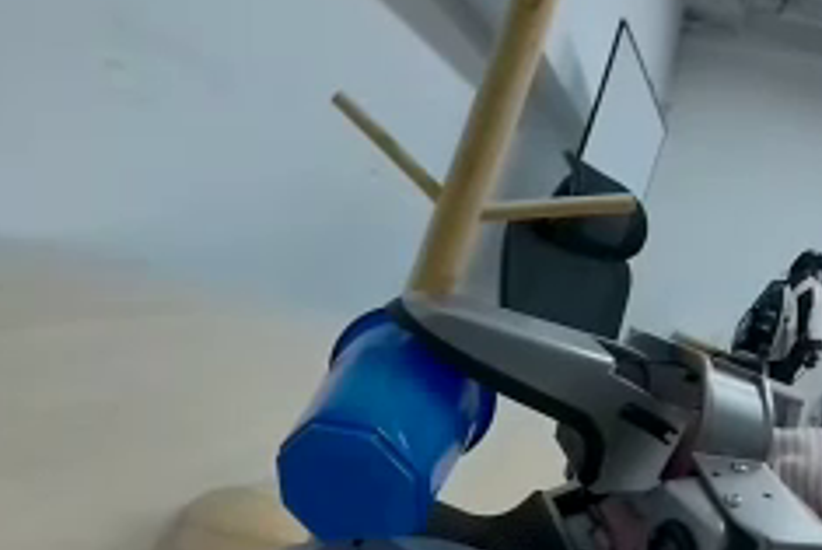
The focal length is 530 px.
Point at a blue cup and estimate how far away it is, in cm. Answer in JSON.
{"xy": [390, 422], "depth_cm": 15.0}
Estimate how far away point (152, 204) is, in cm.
78.0
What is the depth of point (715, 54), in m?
3.43
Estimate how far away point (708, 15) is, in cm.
336.9
